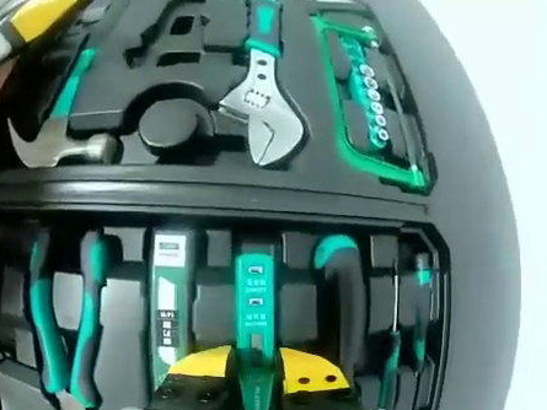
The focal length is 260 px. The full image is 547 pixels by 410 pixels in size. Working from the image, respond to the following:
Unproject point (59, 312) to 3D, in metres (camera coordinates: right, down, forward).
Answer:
(-0.121, 0.058, 0.100)

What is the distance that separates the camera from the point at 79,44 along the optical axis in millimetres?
142

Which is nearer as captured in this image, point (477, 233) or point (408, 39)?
point (477, 233)

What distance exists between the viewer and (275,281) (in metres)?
0.127

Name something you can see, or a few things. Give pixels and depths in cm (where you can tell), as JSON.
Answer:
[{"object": "open toolbox", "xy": [16, 200]}, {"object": "green tester pen", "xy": [252, 354], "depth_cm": 11.0}, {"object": "wrench", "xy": [264, 90], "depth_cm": 15.9}]

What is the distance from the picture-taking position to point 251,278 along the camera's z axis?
121 mm

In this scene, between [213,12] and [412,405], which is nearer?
[412,405]

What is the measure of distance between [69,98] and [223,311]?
0.578ft

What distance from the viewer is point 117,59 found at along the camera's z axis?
14.3 centimetres

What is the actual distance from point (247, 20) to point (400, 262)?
222 mm

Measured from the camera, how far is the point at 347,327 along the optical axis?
12.8 centimetres

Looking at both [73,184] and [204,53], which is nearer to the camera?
[73,184]

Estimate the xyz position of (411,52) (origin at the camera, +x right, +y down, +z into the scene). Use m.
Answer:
(0.168, -0.190, 0.244)

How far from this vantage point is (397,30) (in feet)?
0.861

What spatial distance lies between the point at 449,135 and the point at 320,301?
0.209m

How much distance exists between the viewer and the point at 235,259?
0.137 meters

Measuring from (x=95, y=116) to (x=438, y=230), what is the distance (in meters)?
0.241

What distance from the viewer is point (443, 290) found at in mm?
150
